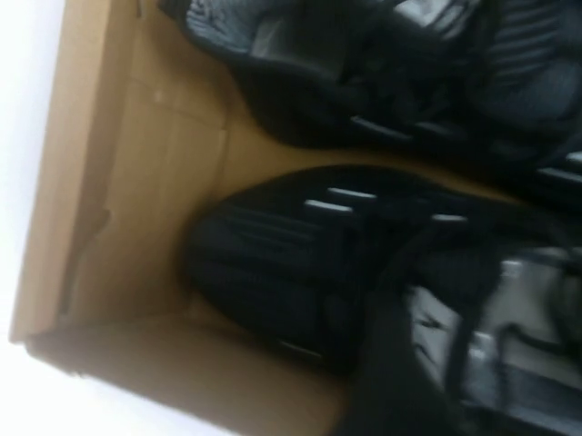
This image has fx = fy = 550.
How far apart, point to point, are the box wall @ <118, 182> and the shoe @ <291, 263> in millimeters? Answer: 89 mm
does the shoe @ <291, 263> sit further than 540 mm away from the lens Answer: No
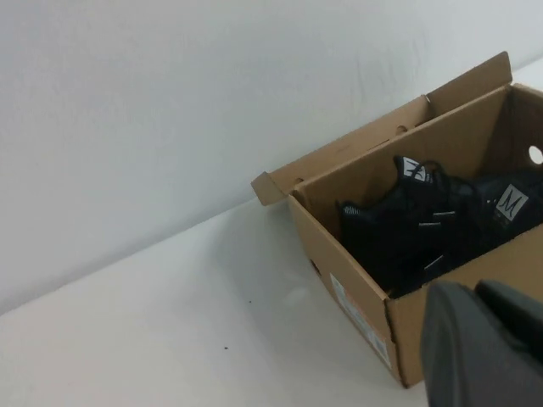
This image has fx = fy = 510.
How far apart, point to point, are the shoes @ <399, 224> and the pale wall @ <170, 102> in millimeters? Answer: 367 mm
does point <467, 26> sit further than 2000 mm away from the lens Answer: No
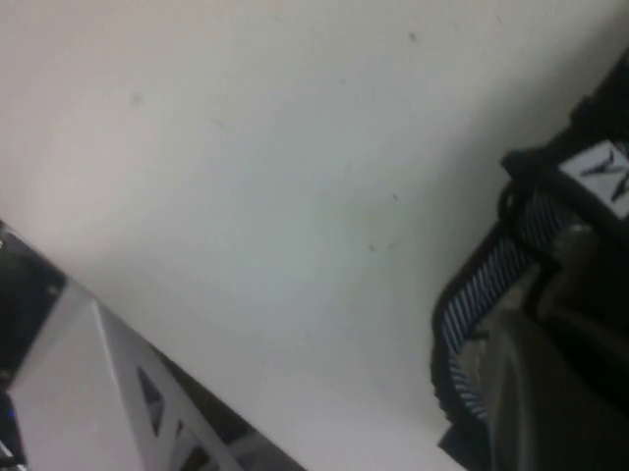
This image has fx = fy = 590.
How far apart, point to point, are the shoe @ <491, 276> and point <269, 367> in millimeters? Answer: 138 mm
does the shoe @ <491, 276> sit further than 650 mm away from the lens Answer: No
